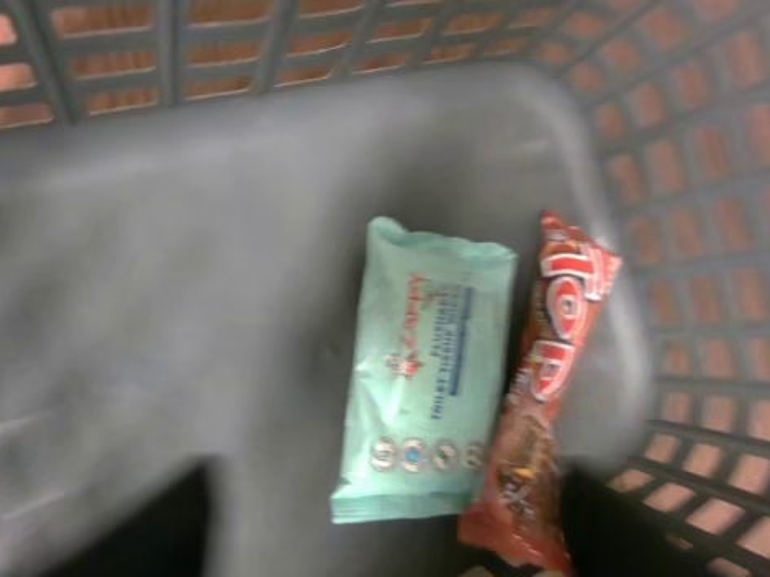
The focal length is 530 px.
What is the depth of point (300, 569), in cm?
22.7
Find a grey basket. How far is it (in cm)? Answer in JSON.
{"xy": [736, 92], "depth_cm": 23.1}
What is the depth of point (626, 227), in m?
0.293
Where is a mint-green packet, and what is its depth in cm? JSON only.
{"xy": [438, 279], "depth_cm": 24.2}
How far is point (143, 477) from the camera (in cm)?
20.7
